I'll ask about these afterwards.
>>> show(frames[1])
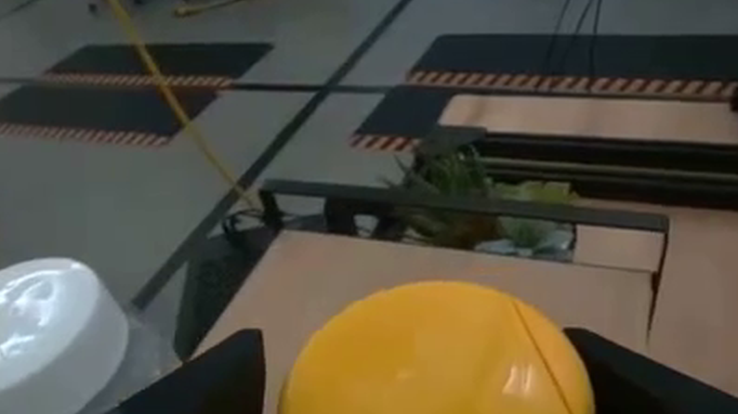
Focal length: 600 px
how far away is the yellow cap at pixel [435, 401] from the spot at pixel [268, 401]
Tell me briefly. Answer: roughly 19 cm
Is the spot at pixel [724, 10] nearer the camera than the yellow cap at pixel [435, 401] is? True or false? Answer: False
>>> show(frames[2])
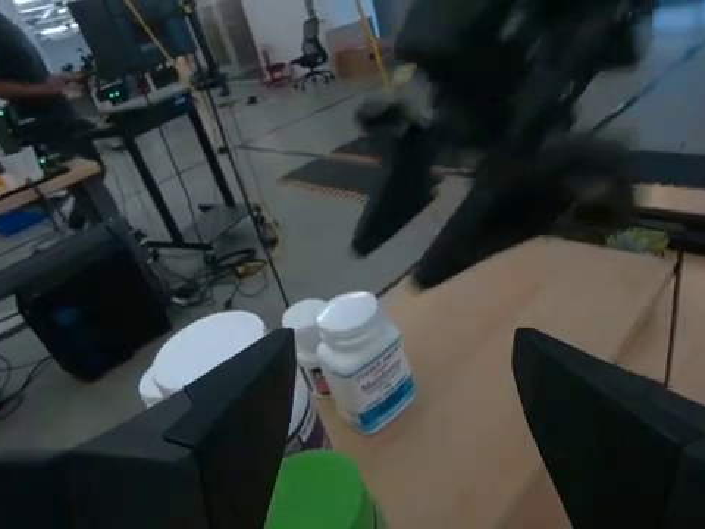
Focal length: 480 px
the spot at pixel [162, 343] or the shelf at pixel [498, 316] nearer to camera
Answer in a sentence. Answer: The closer one is the shelf at pixel [498, 316].
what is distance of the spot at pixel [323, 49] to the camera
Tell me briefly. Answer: About 606 cm.
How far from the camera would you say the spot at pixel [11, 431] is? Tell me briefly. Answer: 207 cm.
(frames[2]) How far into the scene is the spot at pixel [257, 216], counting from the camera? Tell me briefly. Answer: 334 cm from the camera.
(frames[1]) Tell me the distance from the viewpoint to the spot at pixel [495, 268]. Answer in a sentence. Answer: I'd estimate 29 cm.
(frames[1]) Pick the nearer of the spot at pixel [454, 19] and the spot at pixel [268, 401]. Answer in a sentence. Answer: The spot at pixel [268, 401] is nearer the lens.
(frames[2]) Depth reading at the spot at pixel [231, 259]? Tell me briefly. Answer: Estimated at 293 cm.
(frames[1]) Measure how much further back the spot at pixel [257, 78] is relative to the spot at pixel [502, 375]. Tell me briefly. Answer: About 297 cm further away.
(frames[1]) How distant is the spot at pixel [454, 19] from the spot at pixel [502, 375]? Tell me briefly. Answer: Just about 333 cm.
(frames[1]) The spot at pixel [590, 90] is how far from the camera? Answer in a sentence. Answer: It's about 243 cm away.
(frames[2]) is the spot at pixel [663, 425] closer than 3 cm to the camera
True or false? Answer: False
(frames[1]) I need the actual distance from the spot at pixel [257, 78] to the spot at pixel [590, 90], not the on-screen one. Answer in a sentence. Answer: That's roughly 157 cm.
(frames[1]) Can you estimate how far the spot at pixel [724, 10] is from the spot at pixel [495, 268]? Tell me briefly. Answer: Looks like 311 cm.
